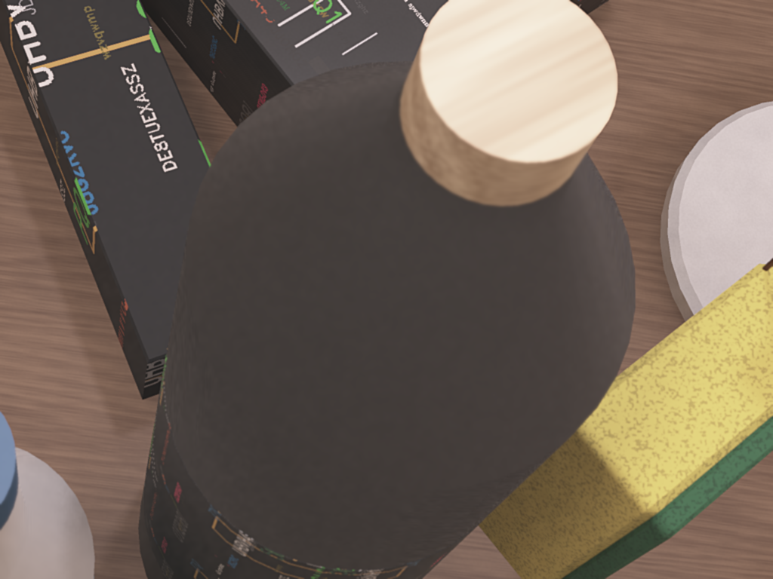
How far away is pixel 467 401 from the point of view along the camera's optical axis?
284mm

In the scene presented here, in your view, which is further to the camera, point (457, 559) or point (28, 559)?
point (457, 559)

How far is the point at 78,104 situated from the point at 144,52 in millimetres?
29

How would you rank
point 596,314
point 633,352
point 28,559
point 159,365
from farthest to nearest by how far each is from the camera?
1. point 633,352
2. point 159,365
3. point 28,559
4. point 596,314

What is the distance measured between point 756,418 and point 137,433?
229mm

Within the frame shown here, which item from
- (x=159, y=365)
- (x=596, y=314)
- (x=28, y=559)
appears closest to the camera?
(x=596, y=314)

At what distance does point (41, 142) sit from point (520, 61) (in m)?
0.345

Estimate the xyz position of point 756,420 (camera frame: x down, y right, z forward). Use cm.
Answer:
(3.0, 8.5, 37.2)

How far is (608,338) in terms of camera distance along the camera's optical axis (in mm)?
302

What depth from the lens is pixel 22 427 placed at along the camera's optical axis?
1.717ft

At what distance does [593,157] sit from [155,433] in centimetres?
24.4

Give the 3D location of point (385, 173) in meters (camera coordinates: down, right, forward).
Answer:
(-0.019, 0.000, 0.261)

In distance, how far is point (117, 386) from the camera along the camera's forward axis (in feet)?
1.751

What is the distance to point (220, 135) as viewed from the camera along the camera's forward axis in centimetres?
57.2

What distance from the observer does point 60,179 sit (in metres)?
0.543

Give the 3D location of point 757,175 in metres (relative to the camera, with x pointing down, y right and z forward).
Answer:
(-0.041, 0.134, 0.590)

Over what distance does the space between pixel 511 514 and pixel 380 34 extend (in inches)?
6.90

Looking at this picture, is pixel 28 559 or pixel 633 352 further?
pixel 633 352

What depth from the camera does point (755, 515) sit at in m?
0.558

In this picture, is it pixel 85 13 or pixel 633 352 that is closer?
pixel 85 13

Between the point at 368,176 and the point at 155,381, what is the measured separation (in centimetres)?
26.9

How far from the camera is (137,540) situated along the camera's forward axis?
51.7cm

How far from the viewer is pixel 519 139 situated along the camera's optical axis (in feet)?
0.776
